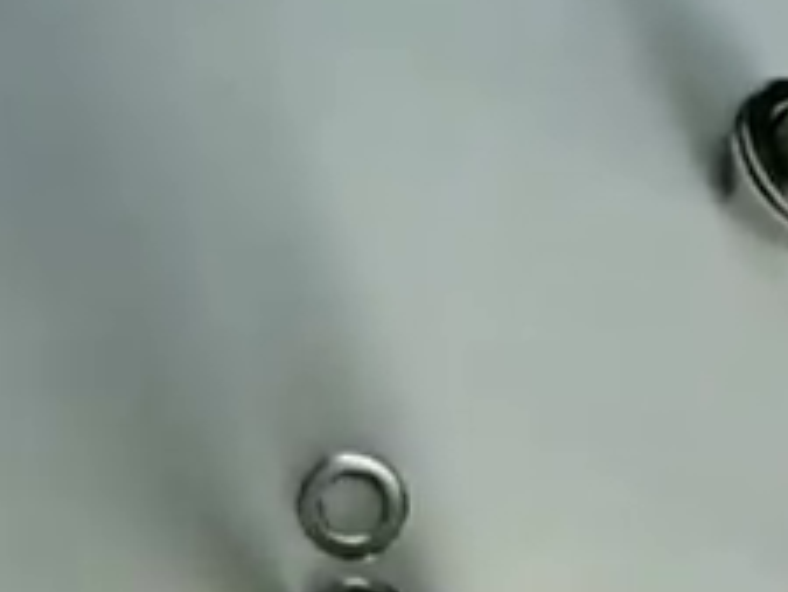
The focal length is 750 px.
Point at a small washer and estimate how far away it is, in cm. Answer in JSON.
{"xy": [337, 474], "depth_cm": 13.4}
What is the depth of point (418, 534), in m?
0.131
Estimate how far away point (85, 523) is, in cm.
13.2
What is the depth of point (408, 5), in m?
0.165
